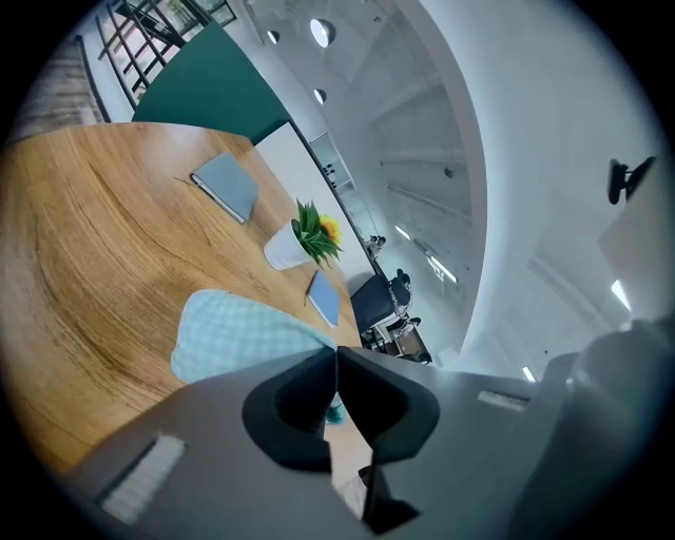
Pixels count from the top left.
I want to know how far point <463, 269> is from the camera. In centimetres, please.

324 centimetres

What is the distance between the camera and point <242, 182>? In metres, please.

0.37 metres

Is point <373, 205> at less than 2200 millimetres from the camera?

No

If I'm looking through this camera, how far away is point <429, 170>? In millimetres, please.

2821 millimetres

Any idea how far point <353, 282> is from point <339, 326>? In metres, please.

0.63 metres

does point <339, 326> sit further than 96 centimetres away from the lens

No

